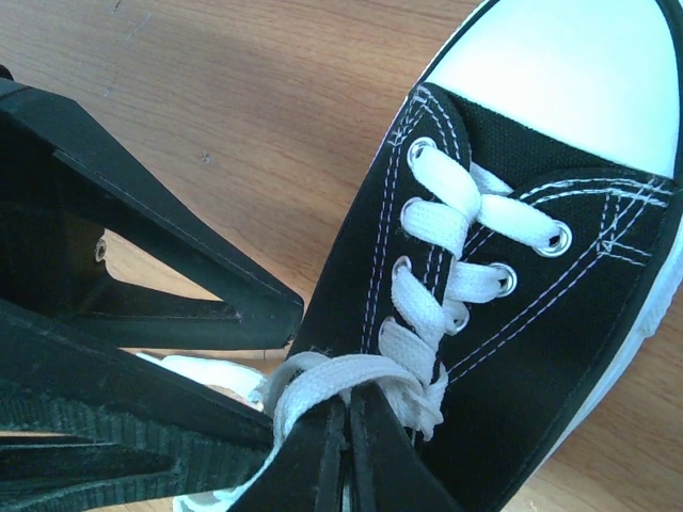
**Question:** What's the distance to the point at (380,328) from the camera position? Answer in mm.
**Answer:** The distance from the camera to the point at (380,328) is 106 mm.

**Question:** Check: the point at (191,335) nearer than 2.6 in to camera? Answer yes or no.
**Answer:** no

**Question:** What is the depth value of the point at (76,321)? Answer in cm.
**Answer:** Measured from the camera, the point at (76,321) is 11.6 cm away.

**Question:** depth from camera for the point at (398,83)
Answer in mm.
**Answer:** The range from the camera to the point at (398,83) is 165 mm.

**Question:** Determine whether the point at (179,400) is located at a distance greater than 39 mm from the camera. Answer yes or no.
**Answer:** yes

